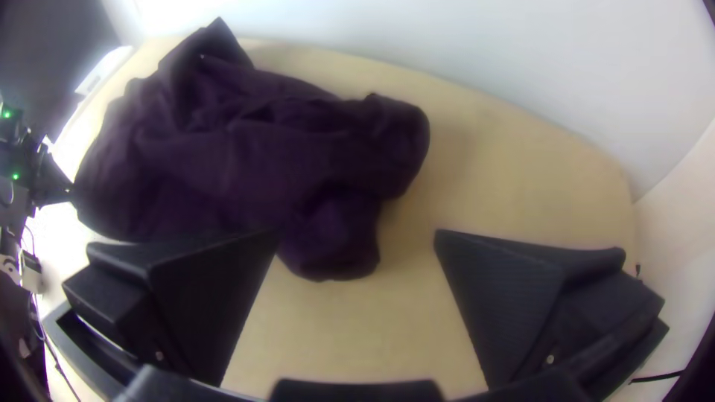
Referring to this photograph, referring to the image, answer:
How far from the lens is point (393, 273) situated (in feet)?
0.69

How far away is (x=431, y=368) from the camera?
163 mm

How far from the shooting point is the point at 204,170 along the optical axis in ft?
0.60

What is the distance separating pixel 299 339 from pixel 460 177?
0.733 ft

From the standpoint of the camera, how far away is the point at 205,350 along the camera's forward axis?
51 mm

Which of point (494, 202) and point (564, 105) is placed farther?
point (564, 105)

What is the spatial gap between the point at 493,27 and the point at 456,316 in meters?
0.40

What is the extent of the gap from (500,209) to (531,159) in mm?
93

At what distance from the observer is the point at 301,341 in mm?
177

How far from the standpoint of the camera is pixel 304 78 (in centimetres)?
34.0

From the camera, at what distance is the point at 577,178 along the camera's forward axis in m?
0.25

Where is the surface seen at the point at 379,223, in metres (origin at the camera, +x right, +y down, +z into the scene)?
(0.020, 0.049, 0.234)

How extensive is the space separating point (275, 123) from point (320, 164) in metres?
0.05

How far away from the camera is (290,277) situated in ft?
0.68

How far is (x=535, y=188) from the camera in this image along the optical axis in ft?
0.82

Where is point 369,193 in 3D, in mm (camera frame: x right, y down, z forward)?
(9, 18, 203)

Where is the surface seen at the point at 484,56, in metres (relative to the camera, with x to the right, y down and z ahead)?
(0.212, -0.192, 0.362)

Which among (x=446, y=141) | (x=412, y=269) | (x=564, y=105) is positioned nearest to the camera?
(x=412, y=269)

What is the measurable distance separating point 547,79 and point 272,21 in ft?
1.85

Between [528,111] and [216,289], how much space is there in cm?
51.5

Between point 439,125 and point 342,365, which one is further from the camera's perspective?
point 439,125

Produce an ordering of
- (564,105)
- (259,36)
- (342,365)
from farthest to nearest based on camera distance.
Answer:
(259,36), (564,105), (342,365)

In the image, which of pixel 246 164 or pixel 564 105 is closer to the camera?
pixel 246 164
